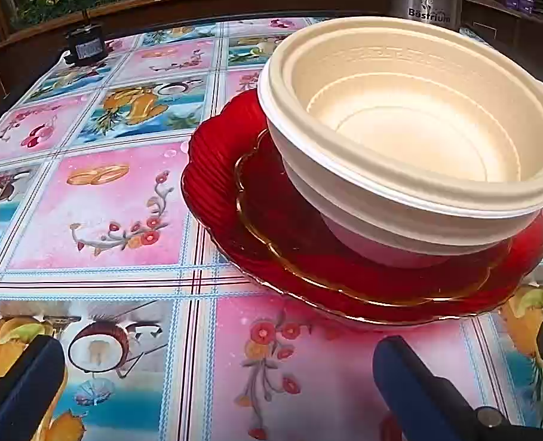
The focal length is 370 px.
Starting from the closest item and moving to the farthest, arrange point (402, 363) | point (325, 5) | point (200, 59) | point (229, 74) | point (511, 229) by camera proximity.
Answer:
point (402, 363)
point (511, 229)
point (229, 74)
point (200, 59)
point (325, 5)

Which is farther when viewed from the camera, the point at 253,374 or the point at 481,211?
the point at 253,374

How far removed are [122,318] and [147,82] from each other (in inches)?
12.70

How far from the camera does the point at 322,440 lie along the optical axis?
0.131m

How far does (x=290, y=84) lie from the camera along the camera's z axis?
0.144 meters

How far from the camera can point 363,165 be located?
0.111 meters

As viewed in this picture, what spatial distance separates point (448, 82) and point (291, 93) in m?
0.118

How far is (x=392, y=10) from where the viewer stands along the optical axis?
49.9 cm

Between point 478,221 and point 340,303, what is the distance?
6.3cm

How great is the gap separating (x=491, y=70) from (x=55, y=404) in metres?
0.287

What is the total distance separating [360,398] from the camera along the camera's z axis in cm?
14.4

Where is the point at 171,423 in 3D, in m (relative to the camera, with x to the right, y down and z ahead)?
(-0.040, 0.087, 0.135)

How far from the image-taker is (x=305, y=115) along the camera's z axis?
0.123 m

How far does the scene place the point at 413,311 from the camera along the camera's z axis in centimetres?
13.8

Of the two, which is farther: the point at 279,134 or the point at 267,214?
the point at 267,214

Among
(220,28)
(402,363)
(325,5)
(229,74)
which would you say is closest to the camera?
(402,363)

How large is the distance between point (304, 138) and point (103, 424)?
0.478 ft

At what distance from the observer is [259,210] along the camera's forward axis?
0.195m

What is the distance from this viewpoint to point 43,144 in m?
0.312

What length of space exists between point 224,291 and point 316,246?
0.054m

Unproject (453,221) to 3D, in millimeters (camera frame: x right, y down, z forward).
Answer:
(60, 0, 110)

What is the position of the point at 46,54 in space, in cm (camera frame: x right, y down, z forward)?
(-84.0, -65.7, 111.6)

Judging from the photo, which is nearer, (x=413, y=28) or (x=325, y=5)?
(x=413, y=28)
